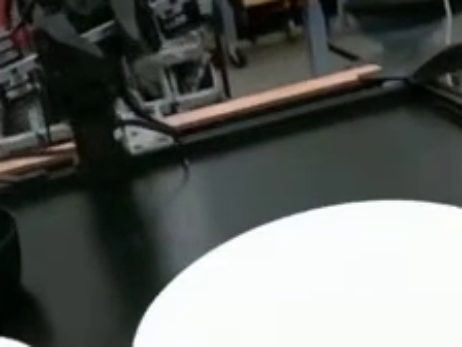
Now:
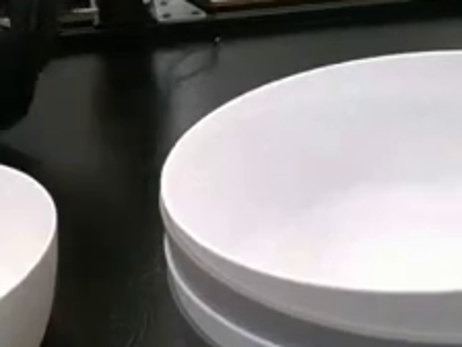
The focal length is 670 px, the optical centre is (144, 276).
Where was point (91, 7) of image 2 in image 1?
[69, 143]
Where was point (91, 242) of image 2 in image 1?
out of view
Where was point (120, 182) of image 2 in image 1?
[113, 322]
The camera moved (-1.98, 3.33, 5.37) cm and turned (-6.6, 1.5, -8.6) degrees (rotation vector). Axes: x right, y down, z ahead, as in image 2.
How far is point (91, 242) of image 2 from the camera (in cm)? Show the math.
Match in image 1: out of view, so can't triangulate
Depth by eye ≈ 37.5 cm
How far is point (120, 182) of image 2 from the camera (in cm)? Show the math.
Match in image 1: (113, 322)
Lens distortion: small
Without the rotation = (113, 322) rotated by (6.6, -1.5, 8.6) degrees = (95, 239)
Parallax in y = 239 − 182 = 57 px
Pixels from centre = 239 − 276 = -37 px
Depth = (focal length × move down − pixels from centre × move ahead) ÷ parallax = (670 × 3.33 − (-37) × 5.37) ÷ 57 = (2231.1 − (-198.69)) ÷ 57 = 2429.79 ÷ 57 = 42.6 cm
